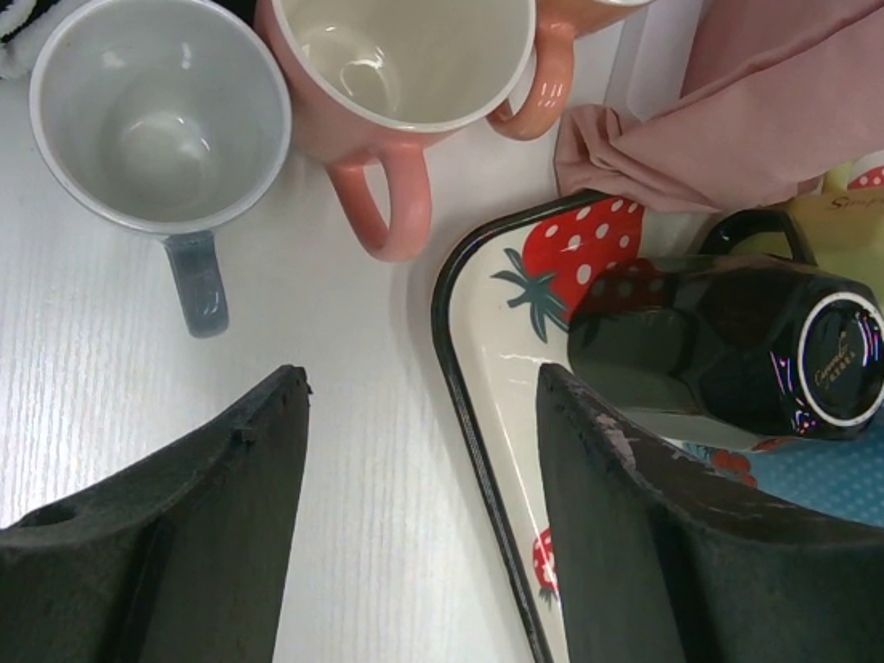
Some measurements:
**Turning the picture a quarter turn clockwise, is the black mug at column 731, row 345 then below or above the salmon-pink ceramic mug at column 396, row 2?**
below

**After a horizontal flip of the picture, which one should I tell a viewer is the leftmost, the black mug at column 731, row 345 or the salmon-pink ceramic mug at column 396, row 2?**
the black mug

